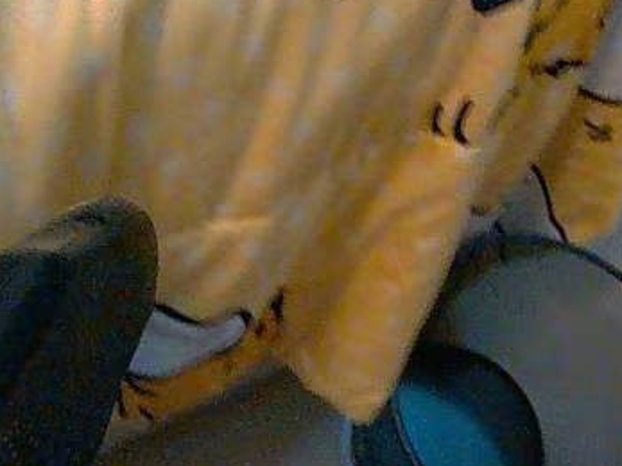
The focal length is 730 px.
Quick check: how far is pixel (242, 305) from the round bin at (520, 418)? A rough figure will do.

0.45 meters.

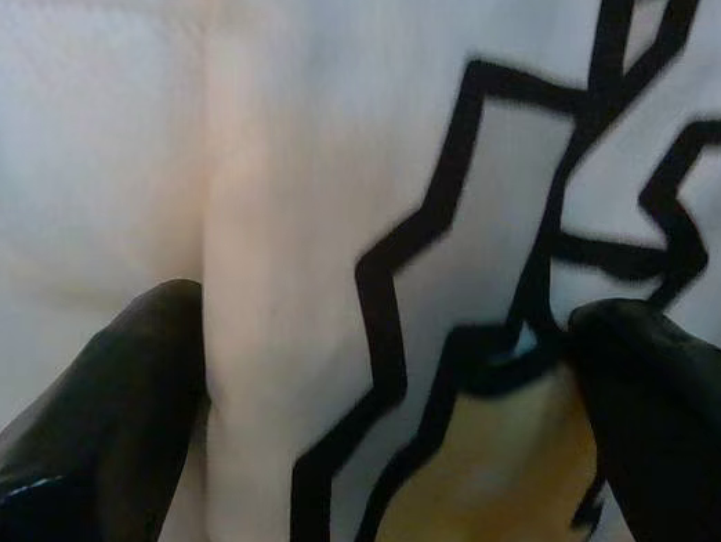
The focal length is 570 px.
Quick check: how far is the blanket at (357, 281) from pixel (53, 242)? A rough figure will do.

0.05 meters.

